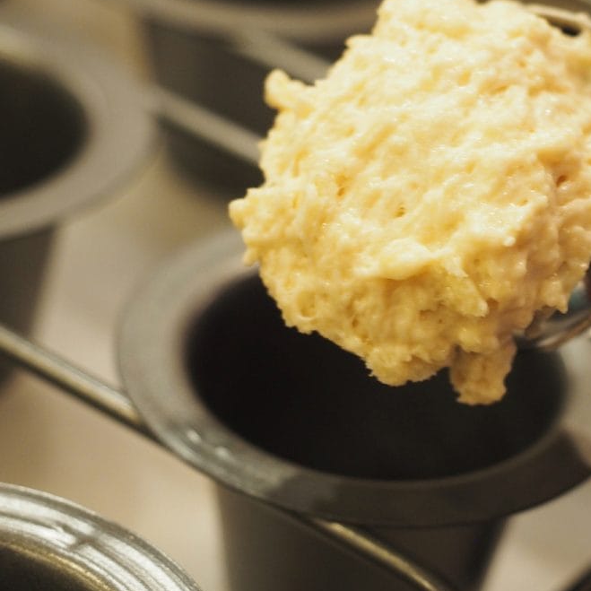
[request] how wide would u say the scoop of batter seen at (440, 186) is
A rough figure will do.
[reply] About 6 cm
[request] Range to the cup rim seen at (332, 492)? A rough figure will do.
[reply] About 31 cm
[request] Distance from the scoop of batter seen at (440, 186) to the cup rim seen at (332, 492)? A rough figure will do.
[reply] About 5 cm
